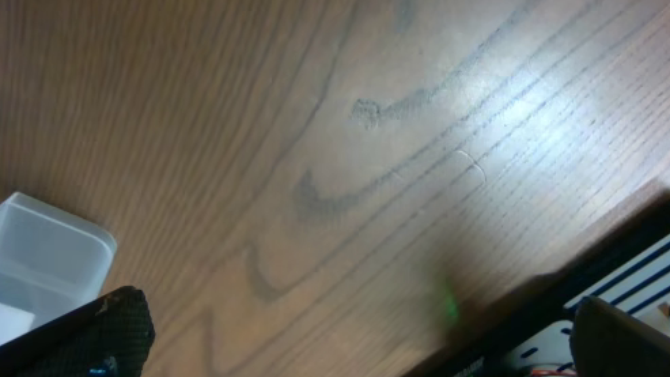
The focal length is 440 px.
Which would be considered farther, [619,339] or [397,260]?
[397,260]

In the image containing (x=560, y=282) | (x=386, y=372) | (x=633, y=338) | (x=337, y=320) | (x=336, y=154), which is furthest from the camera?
(x=386, y=372)

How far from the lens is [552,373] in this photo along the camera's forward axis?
0.34m

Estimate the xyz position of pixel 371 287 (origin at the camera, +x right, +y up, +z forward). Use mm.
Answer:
(28, -74, 332)

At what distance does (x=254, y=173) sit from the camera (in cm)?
26.5

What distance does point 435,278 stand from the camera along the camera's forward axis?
323 mm

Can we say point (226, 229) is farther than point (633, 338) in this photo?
Yes

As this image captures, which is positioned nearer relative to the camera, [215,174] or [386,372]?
[215,174]

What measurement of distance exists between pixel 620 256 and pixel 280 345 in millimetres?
270

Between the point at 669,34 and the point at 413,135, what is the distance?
13.4cm

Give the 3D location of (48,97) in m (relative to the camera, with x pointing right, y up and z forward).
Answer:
(-0.150, 0.048, 0.235)

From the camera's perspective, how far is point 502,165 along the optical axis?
255mm

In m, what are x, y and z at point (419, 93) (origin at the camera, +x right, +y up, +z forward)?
(0.044, 0.050, 0.227)

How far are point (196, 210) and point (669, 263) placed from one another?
306mm

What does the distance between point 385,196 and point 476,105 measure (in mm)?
79

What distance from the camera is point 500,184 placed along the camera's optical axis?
0.870 ft

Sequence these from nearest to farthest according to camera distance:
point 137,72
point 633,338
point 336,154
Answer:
point 633,338 → point 137,72 → point 336,154

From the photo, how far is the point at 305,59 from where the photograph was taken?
8.54 inches

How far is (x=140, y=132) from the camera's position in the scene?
0.25 meters

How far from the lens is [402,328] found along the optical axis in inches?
14.39

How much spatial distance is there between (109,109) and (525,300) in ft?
1.02

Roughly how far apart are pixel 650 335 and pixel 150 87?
0.23 metres

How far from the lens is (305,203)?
279 millimetres
